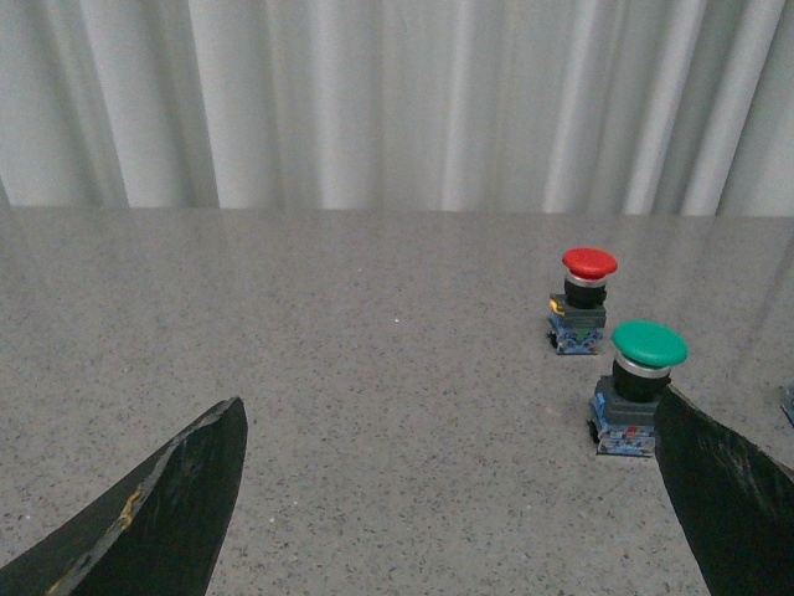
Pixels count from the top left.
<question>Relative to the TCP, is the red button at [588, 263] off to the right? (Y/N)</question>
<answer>Y</answer>
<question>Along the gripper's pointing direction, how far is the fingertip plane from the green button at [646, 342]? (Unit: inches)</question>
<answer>about 5.7 inches</answer>
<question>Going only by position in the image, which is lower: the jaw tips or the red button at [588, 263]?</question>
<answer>the jaw tips</answer>
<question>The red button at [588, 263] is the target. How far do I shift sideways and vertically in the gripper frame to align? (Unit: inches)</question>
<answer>right: 5.0 inches, down: 3.3 inches</answer>
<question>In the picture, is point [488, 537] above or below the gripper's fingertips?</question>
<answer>below</answer>
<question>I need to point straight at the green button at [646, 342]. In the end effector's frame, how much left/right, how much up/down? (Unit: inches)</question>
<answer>right: 5.0 inches, down: 3.3 inches</answer>
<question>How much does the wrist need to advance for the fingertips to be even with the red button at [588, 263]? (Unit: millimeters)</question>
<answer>about 241 millimeters</answer>
